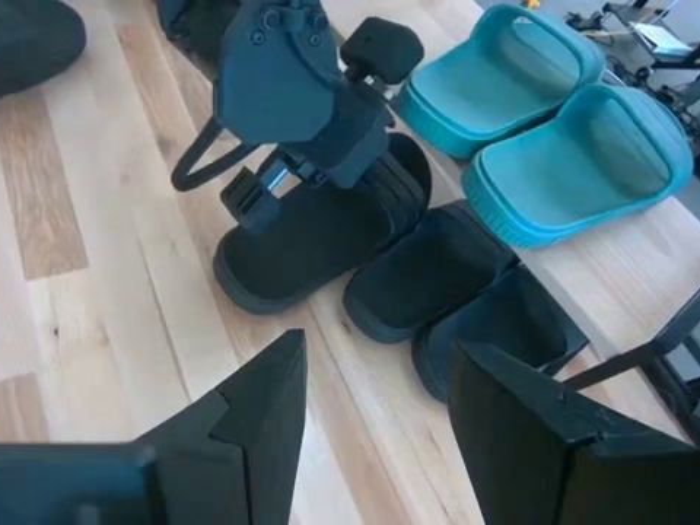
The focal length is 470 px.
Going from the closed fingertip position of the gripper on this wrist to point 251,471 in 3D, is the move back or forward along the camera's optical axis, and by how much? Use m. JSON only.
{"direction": "back", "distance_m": 0.051}

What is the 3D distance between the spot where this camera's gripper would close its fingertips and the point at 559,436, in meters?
0.052

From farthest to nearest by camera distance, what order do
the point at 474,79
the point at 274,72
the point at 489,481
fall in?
the point at 474,79, the point at 274,72, the point at 489,481

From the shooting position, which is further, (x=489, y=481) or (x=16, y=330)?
(x=16, y=330)

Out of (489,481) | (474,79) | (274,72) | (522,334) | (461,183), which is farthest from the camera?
(522,334)

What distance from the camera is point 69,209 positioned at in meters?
0.401

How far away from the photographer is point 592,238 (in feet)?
1.181

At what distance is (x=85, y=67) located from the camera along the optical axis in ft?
1.596

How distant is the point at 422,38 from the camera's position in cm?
43.6

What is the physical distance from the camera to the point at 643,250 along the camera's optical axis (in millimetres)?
376

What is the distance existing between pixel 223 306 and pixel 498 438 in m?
0.348

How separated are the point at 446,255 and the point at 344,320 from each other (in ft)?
0.395

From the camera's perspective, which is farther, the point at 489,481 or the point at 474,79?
the point at 474,79

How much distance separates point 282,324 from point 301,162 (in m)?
0.147

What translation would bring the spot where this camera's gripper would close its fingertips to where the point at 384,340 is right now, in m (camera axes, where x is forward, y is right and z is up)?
(0.309, 0.023, -0.050)

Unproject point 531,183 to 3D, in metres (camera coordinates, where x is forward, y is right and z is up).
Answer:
(0.328, 0.124, 0.054)

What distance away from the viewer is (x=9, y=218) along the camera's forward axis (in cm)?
38.0

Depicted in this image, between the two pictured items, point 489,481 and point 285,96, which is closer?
point 489,481

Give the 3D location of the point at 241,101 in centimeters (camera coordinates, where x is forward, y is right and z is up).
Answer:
(22.0, -5.1, 7.5)

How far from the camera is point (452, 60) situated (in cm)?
38.0

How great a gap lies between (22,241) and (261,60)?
0.286m

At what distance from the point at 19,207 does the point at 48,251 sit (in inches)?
1.99

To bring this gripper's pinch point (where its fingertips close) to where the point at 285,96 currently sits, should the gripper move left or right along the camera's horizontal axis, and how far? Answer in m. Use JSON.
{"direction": "left", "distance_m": 0.038}

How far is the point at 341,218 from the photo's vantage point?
0.448 metres

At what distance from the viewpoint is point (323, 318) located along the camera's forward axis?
1.398 feet

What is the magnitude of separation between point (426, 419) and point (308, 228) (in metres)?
0.198

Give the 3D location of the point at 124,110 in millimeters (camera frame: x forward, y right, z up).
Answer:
(475, -231, 156)
